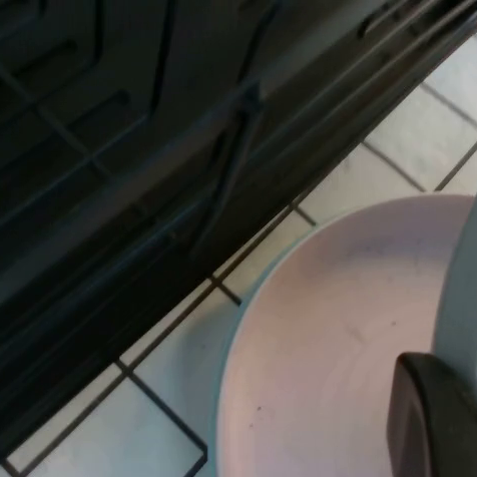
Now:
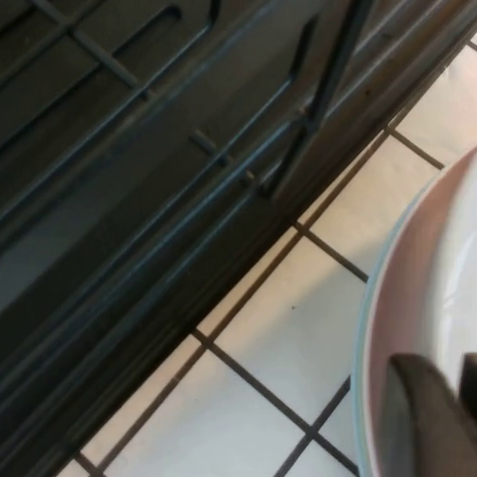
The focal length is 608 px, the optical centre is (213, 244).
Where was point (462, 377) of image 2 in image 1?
on the gripper
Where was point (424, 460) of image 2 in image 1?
on the gripper
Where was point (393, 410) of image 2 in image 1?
on the gripper
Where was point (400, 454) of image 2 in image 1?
on the gripper
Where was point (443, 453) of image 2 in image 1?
on the gripper
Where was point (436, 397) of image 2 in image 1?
on the gripper
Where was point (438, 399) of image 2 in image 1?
on the gripper
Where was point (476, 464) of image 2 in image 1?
on the gripper
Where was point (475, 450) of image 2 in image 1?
on the gripper
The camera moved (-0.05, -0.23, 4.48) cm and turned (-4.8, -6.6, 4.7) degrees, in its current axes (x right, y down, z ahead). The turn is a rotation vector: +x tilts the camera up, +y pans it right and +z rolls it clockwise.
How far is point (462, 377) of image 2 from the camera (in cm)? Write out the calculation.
Same point in image 1: it moves with the camera, so can't triangulate
Estimated depth ≈ 11.5 cm
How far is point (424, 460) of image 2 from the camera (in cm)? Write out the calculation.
Same point in image 1: it moves with the camera, so can't triangulate
Estimated depth ≈ 7.8 cm
